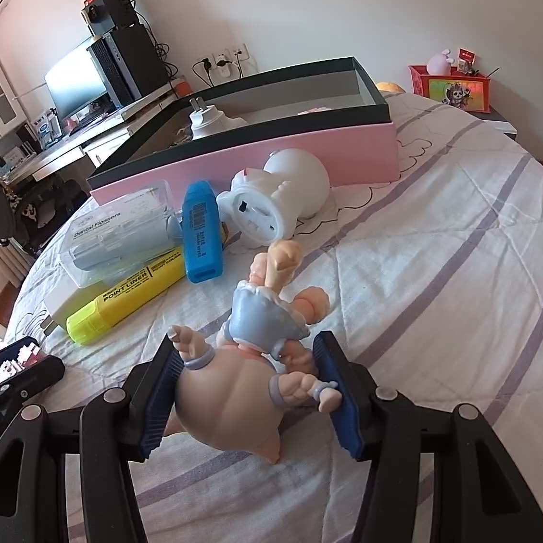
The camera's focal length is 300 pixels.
If a scanner read this picture from top to bottom, which of the doll or the white lamp would get scanned last?
The doll.

Towing the white lamp and the doll away from the lens together, is the white lamp the trailing one?
No.

